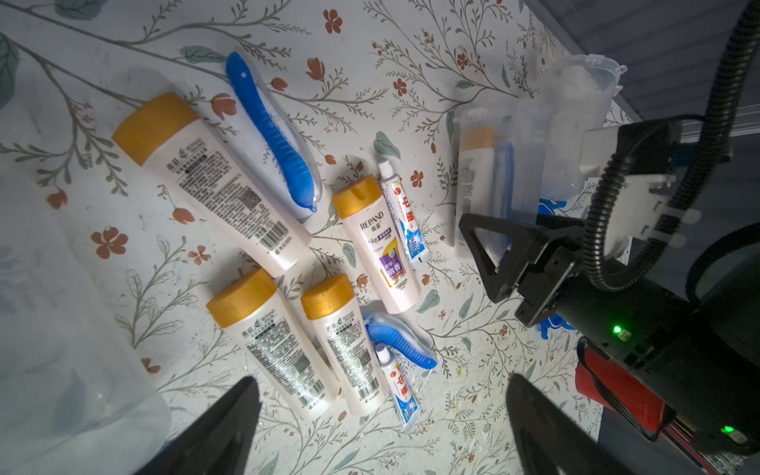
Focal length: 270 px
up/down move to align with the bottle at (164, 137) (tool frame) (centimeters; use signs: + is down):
-6.8
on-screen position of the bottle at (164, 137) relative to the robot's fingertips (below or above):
above
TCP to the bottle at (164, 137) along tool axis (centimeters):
9.5
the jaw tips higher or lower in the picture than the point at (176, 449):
higher
